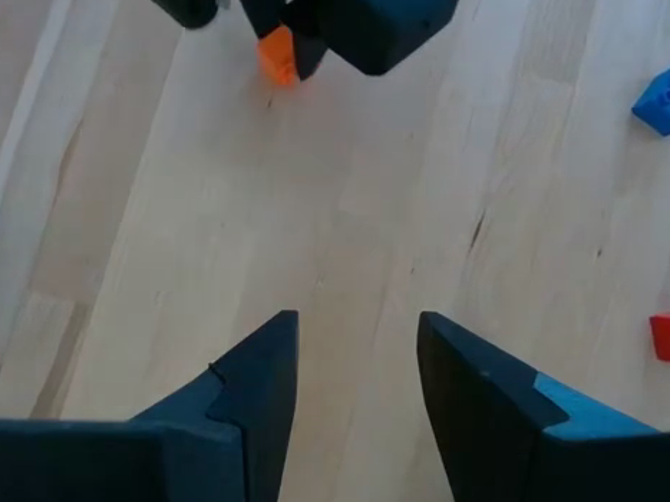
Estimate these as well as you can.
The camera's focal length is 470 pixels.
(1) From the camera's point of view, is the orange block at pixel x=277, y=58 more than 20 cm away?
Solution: Yes.
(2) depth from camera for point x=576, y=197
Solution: Roughly 34.1 cm.
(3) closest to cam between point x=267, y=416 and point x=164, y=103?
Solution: Point x=267, y=416.
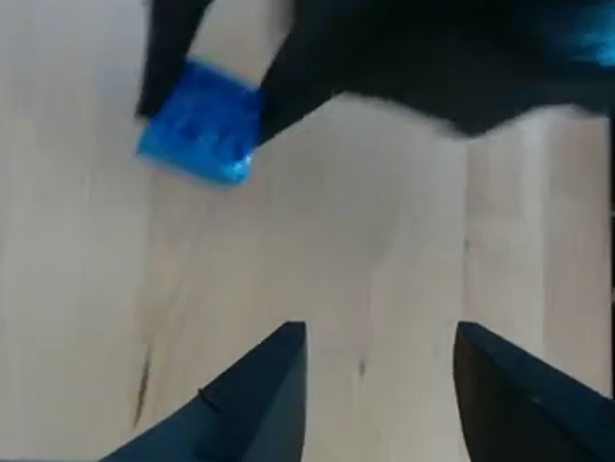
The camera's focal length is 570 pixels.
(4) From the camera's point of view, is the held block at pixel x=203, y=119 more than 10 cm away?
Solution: Yes.
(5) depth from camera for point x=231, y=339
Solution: Roughly 22.4 cm.
